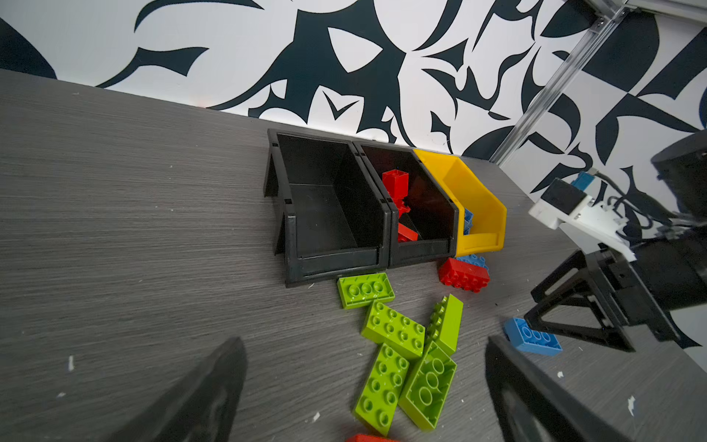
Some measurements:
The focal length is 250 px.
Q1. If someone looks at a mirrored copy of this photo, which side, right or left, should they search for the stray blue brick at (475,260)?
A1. Left

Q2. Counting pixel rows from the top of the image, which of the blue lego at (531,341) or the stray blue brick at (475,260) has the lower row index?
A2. The stray blue brick

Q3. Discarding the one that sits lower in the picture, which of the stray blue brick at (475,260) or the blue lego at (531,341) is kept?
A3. The stray blue brick

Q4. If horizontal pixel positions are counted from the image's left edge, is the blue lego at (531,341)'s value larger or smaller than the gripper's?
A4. Larger

